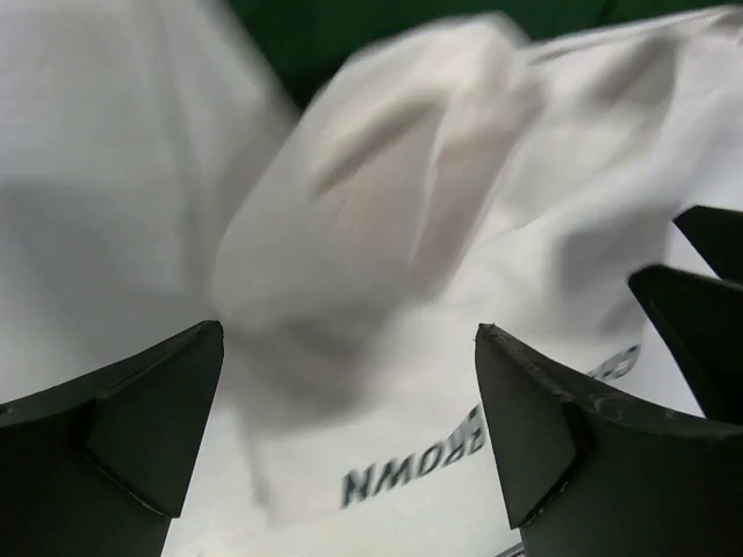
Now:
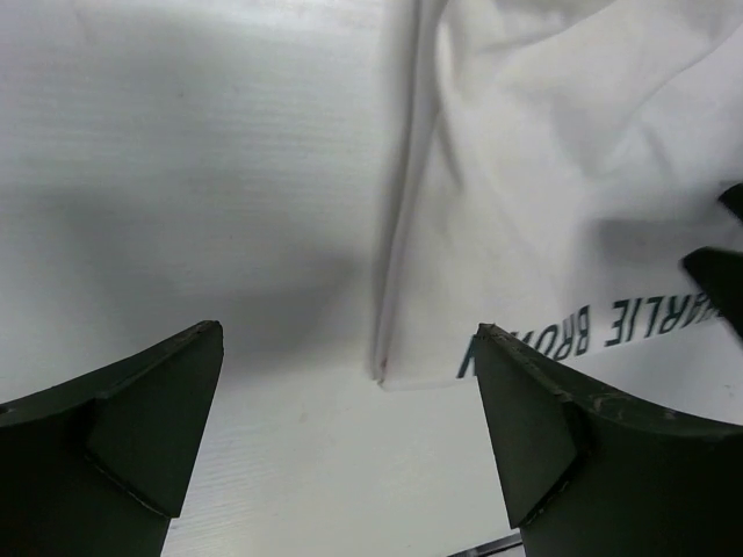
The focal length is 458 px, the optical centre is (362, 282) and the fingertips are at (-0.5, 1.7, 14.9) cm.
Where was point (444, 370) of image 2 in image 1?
[327, 499]
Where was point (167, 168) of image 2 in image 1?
out of view
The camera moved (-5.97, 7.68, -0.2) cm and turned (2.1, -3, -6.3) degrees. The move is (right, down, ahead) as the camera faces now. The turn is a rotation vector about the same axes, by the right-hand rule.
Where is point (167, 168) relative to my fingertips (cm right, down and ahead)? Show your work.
In image 1: out of view, so can't triangulate
Estimated depth ≈ 16.0 cm
Right of the camera = (x - centre x) * depth / focal length = (167 - 362) * 16.0 / 458 = -6.8 cm
Down from the camera = (y - centre y) * depth / focal length = (168 - 282) * 16.0 / 458 = -4.0 cm
From the fingertips = (right, down, depth) - fingertips = (-6.8, -4.0, 16.0) - (-0.5, 1.7, 14.9) = (-6.3, -5.7, 1.1) cm
Between the fingers? no
